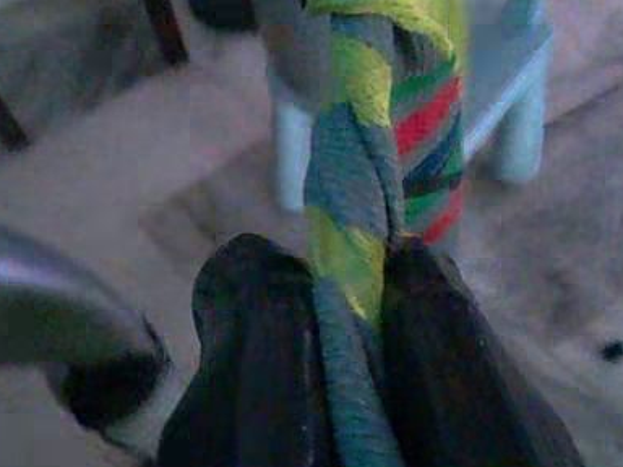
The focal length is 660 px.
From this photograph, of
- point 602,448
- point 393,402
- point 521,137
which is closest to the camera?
point 393,402

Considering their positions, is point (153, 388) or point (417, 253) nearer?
point (417, 253)

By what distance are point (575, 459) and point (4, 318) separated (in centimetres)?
43.4

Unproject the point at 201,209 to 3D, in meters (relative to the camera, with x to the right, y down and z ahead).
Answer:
(-0.189, -0.040, 1.128)

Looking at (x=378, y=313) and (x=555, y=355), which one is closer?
(x=378, y=313)

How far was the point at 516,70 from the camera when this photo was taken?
2.769ft

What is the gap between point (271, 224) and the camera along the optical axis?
1093 mm

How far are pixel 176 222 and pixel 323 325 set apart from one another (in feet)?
3.526

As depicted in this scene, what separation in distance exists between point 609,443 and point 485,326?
90.1 centimetres

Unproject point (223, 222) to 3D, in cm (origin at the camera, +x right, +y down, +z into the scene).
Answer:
(-15.0, -1.8, 110.7)

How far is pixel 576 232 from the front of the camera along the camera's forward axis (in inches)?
40.37

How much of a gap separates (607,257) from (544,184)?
156 mm

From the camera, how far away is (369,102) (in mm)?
92

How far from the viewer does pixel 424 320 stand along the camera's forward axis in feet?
0.232

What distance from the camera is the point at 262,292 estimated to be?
0.229 feet

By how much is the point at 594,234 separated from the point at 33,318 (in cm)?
85.1

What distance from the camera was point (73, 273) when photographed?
0.487m

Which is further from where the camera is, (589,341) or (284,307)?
(589,341)

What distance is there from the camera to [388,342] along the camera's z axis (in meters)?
0.071

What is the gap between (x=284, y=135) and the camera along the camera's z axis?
97.7cm

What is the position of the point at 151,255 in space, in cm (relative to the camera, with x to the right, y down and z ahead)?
(-26.6, 3.6, 108.6)

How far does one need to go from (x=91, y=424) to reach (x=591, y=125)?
0.952m

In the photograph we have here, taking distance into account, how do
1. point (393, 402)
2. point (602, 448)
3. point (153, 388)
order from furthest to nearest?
point (602, 448) → point (153, 388) → point (393, 402)
